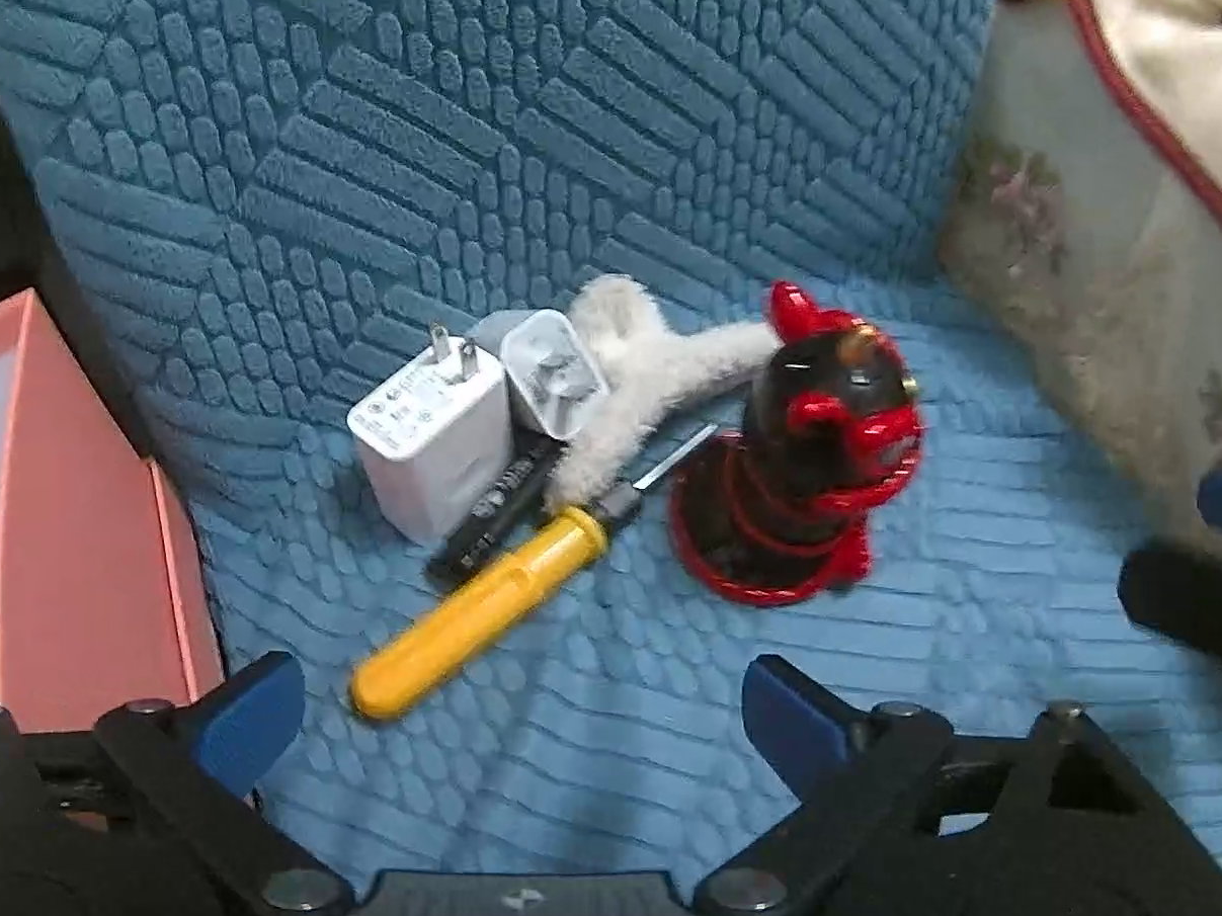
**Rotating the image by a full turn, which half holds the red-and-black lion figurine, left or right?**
Right.

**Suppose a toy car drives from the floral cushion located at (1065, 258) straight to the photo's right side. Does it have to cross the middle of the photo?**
No.

